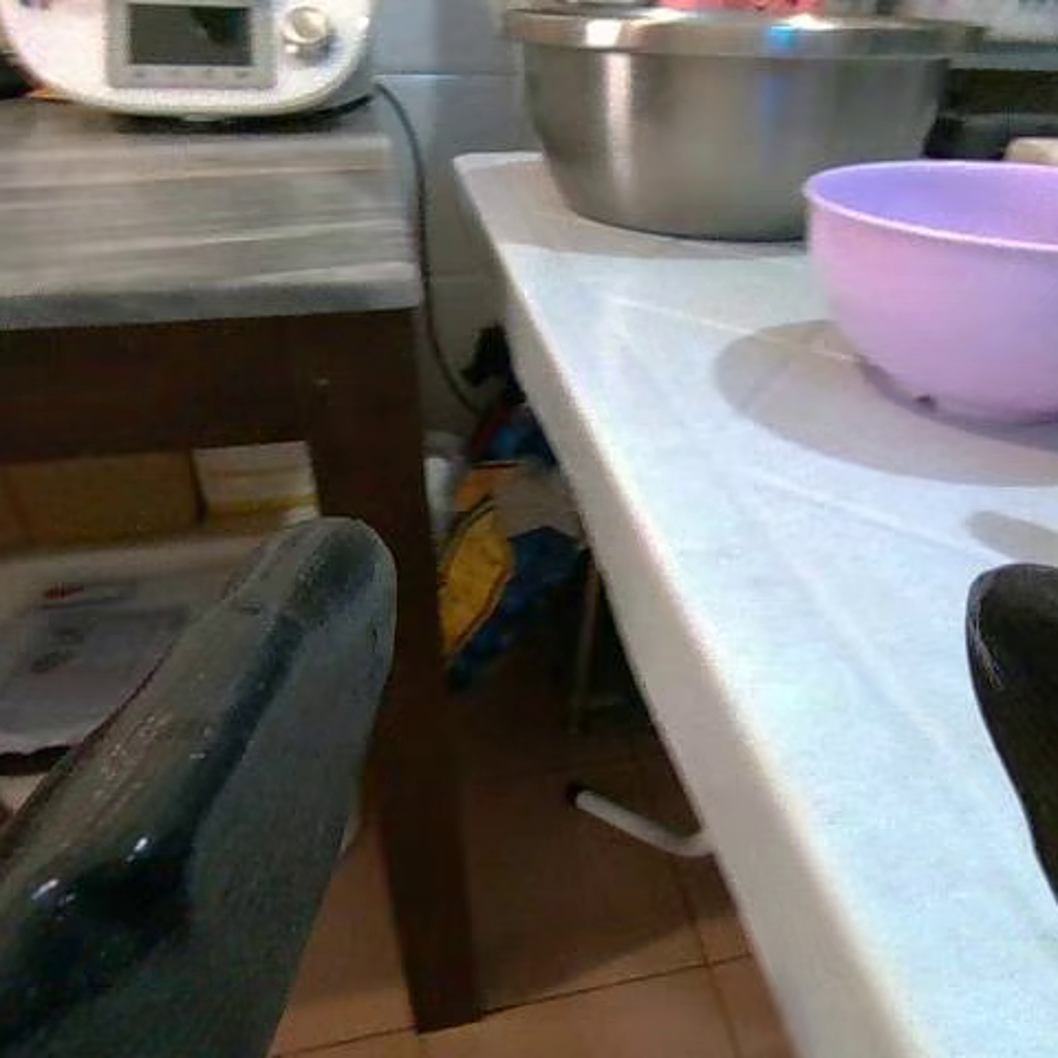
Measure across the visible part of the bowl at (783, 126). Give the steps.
True size: about 21.9 cm
Endpoints: (532, 116), (926, 133)
Size in pixels = sqrt((926 - 532)^2 + (133 - 116)^2) = 394 px
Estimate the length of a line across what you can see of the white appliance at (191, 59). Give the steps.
True size: about 25.9 cm
Endpoints: (16, 59), (369, 59)
Size in pixels = 369 - 16 = 353 px
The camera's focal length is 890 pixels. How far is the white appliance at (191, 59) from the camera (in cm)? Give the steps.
Depth = focal length * true size / size in pixels = 890 * 25.9 / 353 = 65.3 cm
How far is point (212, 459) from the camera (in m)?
0.988
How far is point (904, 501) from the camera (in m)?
0.246
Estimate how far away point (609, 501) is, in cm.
25.9
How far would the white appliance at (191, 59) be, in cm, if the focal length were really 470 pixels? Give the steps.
Depth = focal length * true size / size in pixels = 470 * 25.9 / 353 = 34.5 cm
